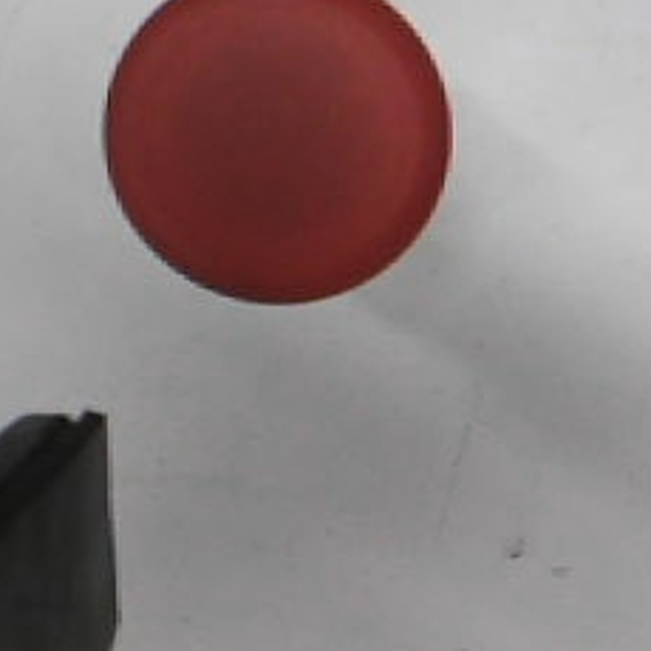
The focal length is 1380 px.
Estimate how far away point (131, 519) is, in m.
0.226
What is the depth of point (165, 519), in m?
0.226
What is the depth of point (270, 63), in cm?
15.2
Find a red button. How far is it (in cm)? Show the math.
Position in the image: (275, 125)
Endpoints: (157, 12), (397, 252)
Span in pixels = √((397 − 157)² + (252 − 12)²) = 339 px
Real span ≈ 3.7 cm
Distance = focal length × real span / span in pixels = 1380 × 3.7 / 339 = 15.1 cm
